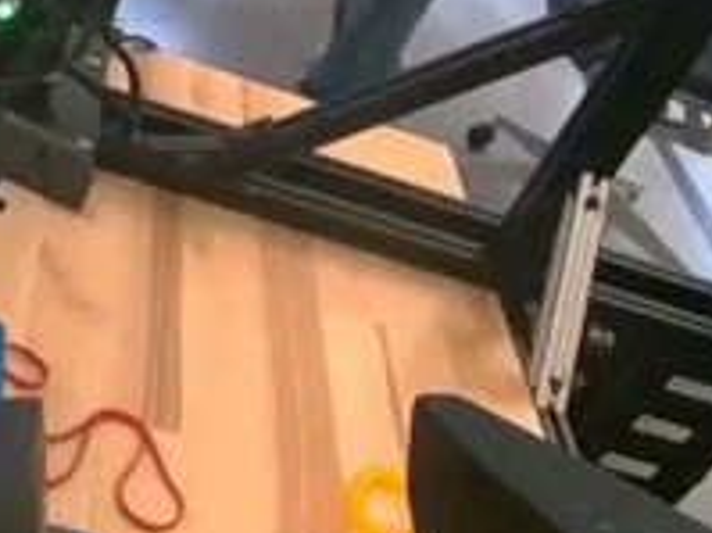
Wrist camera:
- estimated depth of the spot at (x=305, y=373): 67.3 cm
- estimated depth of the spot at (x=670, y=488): 96.0 cm
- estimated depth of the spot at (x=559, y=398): 76.5 cm
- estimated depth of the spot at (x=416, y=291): 79.5 cm
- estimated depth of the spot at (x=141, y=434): 57.6 cm
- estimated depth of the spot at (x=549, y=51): 72.5 cm
